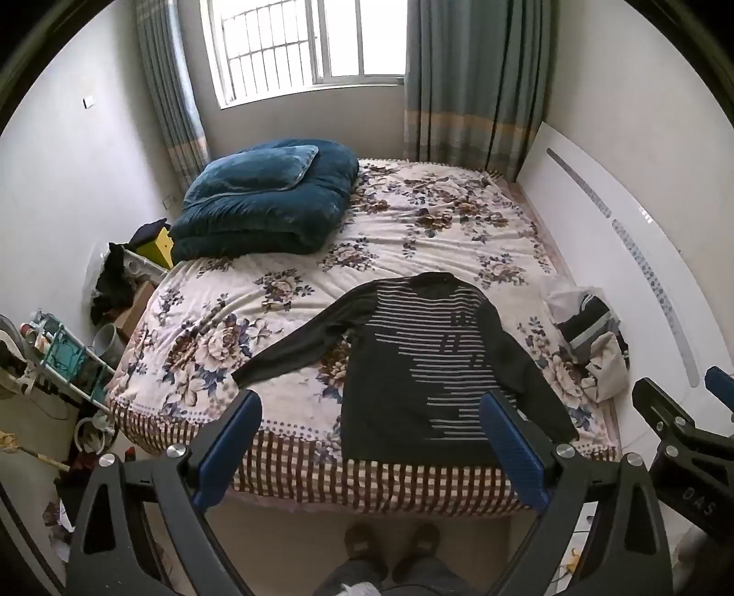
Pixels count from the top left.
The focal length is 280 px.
Q: what is distance of the dark sweater at column 413, row 366 to the camera
[A] 133.3 centimetres
[B] 75.1 centimetres
[C] 419.8 centimetres
[D] 236.6 centimetres
A: B
Q: Guess how far the point at column 392, row 281 is from the lens.
[A] 94.7 centimetres
[B] 25.2 centimetres
[C] 48.8 centimetres
A: A
Q: Assess if the bed at column 285, row 467 is at a larger distance from the camera than the point at column 488, row 172.
[A] No
[B] Yes
A: A
Q: When you look at this picture and think about how far things are from the camera, which would you say is nearer, the point at column 280, row 335 or the point at column 254, row 96?
[A] the point at column 254, row 96
[B] the point at column 280, row 335
A: B
